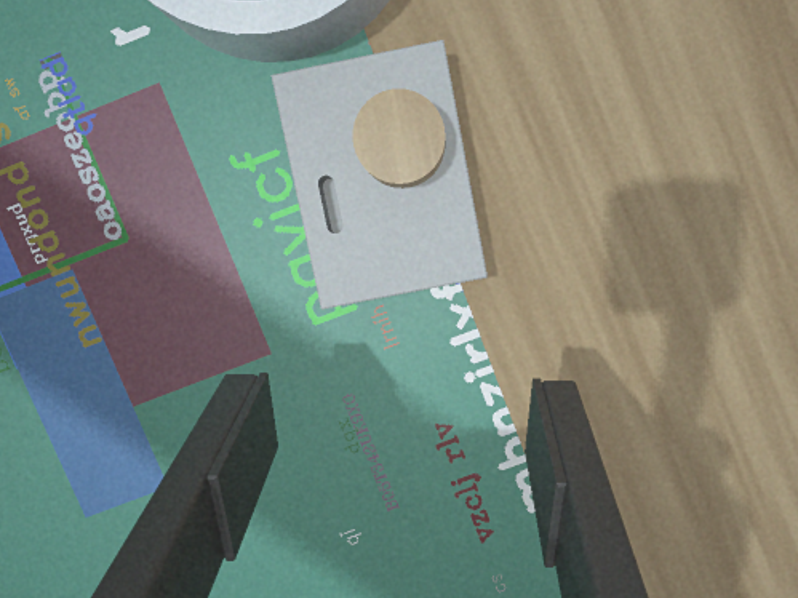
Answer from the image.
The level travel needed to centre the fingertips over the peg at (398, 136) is 7.4 centimeters.
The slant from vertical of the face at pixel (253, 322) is 90 deg.
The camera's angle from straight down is 6 deg.
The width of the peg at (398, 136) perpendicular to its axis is 2.7 centimeters.
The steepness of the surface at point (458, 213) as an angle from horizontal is 0 deg.
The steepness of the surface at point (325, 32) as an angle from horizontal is 90 deg.
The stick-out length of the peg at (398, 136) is 1.1 centimeters.
